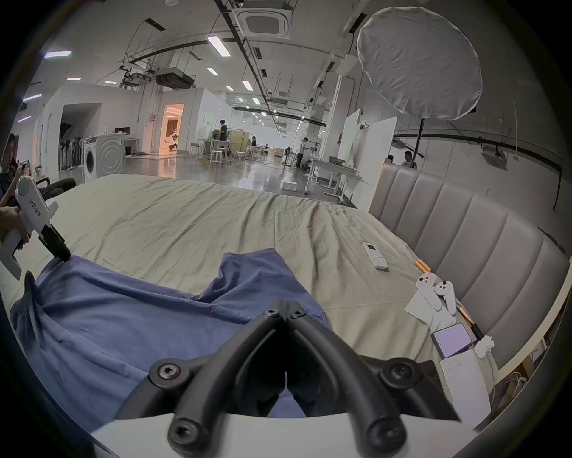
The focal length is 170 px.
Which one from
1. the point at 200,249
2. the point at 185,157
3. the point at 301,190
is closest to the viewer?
the point at 200,249

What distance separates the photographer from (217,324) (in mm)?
218

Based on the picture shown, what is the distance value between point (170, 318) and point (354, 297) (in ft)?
1.159

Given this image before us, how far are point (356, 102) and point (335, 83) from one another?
124.5cm

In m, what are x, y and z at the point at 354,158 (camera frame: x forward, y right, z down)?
(3.566, 1.601, -1.673)

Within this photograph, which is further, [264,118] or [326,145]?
[264,118]

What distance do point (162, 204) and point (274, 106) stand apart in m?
7.849

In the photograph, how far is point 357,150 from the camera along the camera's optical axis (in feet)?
11.329

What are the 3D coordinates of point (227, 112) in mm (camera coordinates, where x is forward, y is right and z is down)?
(5961, -2548, -5078)

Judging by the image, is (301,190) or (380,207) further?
(301,190)

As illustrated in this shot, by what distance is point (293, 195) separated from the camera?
299.1cm

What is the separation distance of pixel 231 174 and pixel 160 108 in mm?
5577

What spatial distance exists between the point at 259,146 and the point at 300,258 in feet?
23.750

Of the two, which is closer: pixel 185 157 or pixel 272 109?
pixel 185 157

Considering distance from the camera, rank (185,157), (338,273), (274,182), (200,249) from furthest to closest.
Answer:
(185,157) → (274,182) → (338,273) → (200,249)

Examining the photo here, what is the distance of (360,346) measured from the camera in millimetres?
221

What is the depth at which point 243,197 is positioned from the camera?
0.773 meters

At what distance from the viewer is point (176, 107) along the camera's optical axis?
4.822 m

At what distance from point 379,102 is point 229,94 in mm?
6393

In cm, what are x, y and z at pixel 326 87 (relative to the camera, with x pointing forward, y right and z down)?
(508.3, 161.9, -567.6)

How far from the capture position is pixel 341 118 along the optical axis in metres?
4.794

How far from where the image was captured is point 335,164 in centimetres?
326.9

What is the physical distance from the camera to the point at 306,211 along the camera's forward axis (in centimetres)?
76.9
